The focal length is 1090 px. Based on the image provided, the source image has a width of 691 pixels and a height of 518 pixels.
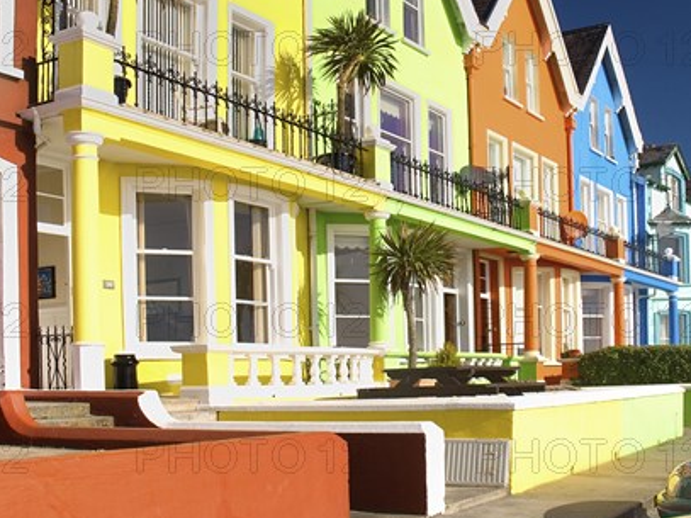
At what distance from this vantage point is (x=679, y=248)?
40.5m

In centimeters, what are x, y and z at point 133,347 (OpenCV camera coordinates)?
(-276, 115, 1419)

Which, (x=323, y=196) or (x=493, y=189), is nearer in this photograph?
(x=323, y=196)

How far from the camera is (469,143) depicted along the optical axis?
78.1 ft

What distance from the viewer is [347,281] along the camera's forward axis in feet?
61.5

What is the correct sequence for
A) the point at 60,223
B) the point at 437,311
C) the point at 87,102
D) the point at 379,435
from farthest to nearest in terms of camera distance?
the point at 437,311 → the point at 60,223 → the point at 87,102 → the point at 379,435

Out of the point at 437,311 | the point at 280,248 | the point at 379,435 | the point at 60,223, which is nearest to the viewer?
the point at 379,435

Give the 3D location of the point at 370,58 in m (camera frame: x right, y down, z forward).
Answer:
(0.41, -3.24, 17.64)

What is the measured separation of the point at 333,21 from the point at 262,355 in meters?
6.39

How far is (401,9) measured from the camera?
70.7 feet

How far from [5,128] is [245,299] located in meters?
5.03

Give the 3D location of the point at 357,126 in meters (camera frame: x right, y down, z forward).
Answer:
(0.21, -2.34, 19.33)

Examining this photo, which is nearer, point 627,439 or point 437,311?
point 627,439

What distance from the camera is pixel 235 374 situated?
50.1ft

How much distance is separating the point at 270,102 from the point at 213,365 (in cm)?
557

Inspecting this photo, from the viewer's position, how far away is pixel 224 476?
6.80m

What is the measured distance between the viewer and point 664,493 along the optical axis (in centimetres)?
852

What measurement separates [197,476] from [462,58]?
1866 centimetres

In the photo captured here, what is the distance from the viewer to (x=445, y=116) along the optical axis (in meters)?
23.0

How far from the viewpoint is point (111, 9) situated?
1301 cm

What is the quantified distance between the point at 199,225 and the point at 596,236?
657 inches

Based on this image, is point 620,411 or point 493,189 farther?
point 493,189

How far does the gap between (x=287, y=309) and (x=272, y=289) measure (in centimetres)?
44
